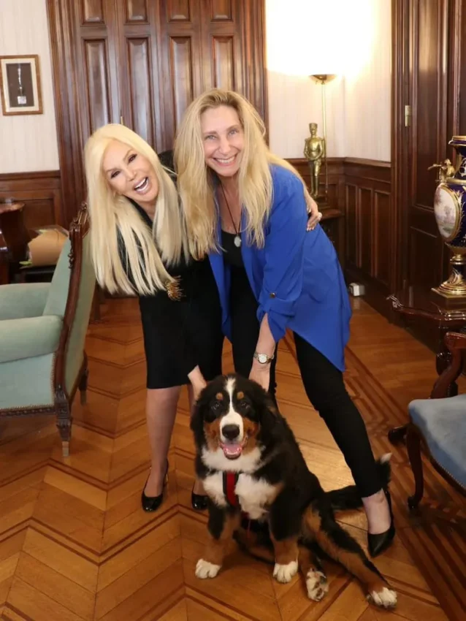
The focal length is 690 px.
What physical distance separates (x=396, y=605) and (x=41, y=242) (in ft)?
11.2

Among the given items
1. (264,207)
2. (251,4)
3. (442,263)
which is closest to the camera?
(264,207)

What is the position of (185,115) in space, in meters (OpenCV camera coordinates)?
(-0.13, -0.52, 1.82)

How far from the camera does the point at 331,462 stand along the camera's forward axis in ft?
8.43

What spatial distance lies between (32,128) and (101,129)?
3.86 metres

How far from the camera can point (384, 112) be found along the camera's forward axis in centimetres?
450

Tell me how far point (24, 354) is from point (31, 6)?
3.66m

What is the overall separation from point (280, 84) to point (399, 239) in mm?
1861

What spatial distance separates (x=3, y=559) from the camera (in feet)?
6.78

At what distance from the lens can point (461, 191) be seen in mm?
2730

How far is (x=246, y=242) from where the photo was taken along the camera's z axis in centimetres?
185

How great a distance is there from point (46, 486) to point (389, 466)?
4.14 ft

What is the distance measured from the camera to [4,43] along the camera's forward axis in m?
5.31

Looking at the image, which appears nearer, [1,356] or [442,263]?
[1,356]

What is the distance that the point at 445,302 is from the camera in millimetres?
2615

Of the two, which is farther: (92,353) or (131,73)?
(131,73)

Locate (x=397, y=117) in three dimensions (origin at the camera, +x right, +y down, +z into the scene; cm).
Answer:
(100, -117, 415)

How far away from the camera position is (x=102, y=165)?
6.24 feet

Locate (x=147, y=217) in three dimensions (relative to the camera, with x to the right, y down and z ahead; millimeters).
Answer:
(-254, -275, 2027)

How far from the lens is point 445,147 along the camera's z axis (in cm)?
359

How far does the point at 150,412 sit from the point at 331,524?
0.74 meters

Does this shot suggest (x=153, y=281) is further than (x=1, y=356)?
No

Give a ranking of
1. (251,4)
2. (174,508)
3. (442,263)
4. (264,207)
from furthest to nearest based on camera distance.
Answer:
(251,4), (442,263), (174,508), (264,207)
